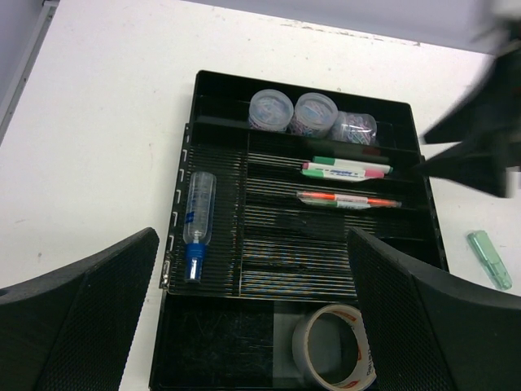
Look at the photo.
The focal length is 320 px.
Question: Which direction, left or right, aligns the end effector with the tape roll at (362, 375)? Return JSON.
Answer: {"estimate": "right"}

